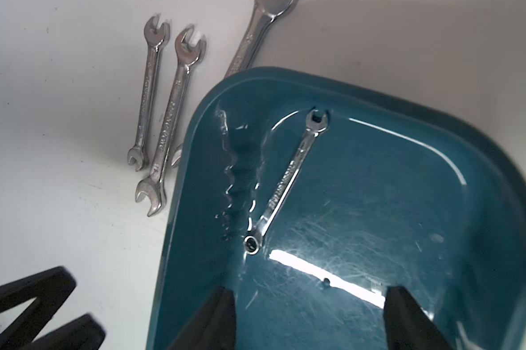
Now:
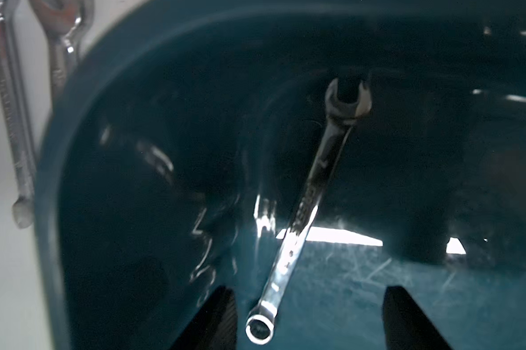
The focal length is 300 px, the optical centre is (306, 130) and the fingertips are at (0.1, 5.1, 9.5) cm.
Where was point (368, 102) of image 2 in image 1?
[325, 125]
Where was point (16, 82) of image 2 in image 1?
[153, 82]
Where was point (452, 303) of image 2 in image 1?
[358, 244]
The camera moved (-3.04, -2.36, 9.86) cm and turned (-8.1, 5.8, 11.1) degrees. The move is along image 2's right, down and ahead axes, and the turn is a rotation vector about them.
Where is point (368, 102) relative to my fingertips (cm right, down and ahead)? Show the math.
Same point in image 1: (325, 125)
Lens distortion: small
Corrected for the turn = (325, 125) rotated by (8.1, -5.8, -11.1) degrees = (289, 82)
Parallax in x = 289 - 368 = -79 px
Pixels from centre = 289 - 306 = -17 px
Depth = (focal length × move right - pixels from centre × move ahead) / parallax = (300 × (-3.04) - (-17) × 9.86) / (-79) = (-912 - (-167.62)) / (-79) = -744.38 / (-79) = 9.4 cm
Right of the camera = (x - centre x) × depth / focal length = (368 - 306) × 9.4 / 300 = 1.9 cm
Down from the camera = (y - centre y) × depth / focal length = (102 - 130) × 9.4 / 300 = -0.9 cm
From the fingertips = (right, down, depth) - fingertips = (1.9, -0.9, 9.4) - (0.1, 5.1, 9.5) = (1.8, -6.0, -0.1) cm
Would closing now pinch that exact spot? no
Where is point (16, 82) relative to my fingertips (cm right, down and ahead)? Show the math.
Same point in image 1: (153, 82)
Lens distortion: small
Corrected for the turn = (153, 82) rotated by (8.1, -5.8, -11.1) degrees = (96, 70)
Parallax in x = 96 - 16 = 80 px
Pixels from centre = 96 - 306 = -210 px
Depth = (focal length × move right - pixels from centre × move ahead) / parallax = (300 × (-3.04) - (-210) × 9.86) / 80 = (-912 - (-2070.6)) / 80 = 1158.6 / 80 = 14.5 cm
Right of the camera = (x - centre x) × depth / focal length = (16 - 306) × 14.5 / 300 = -14.0 cm
Down from the camera = (y - centre y) × depth / focal length = (82 - 130) × 14.5 / 300 = -2.3 cm
From the fingertips = (right, down, depth) - fingertips = (-14.0, -2.3, 14.5) - (0.1, 5.1, 9.5) = (-14.1, -7.4, 5.0) cm
Would closing now pinch that exact spot? no
